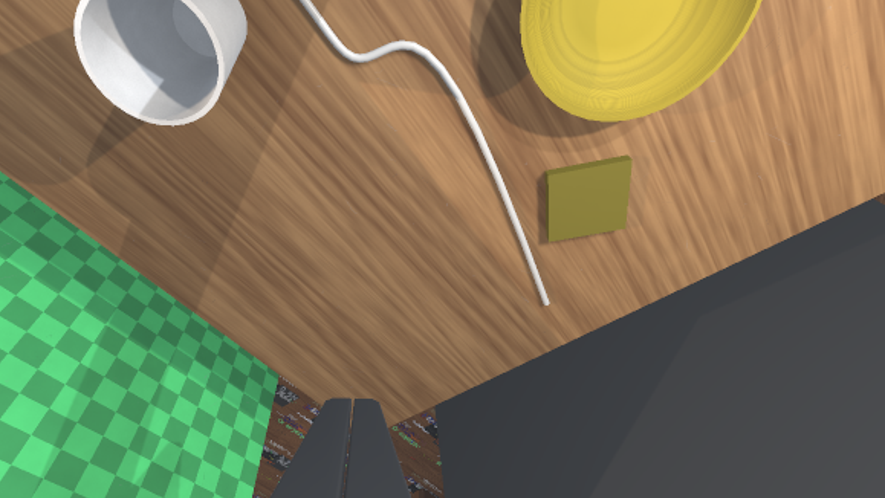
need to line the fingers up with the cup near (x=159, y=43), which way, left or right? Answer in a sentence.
Measured against the claw, the cup near (x=159, y=43) lies left.

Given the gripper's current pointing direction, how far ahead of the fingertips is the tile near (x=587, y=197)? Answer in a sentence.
In the gripper's forward direction, the gap from the tips to the tile near (x=587, y=197) measures 291mm.

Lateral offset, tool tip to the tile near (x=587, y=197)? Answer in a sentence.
The side offset from the fingertips to the tile near (x=587, y=197) works out to 171mm to the right.

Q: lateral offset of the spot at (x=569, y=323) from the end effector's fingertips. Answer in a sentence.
The arm's lateral step to align the jaws with the spot at (x=569, y=323) is 192mm to the right.

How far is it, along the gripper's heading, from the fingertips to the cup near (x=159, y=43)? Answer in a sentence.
Moving straight along its axis, the tool tip reaches the level of the cup near (x=159, y=43) after 257mm.

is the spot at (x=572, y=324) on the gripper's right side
yes

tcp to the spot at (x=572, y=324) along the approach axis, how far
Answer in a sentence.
Only counting the approach direction, the spot at (x=572, y=324) is forward of the fingertip plane by 300mm.

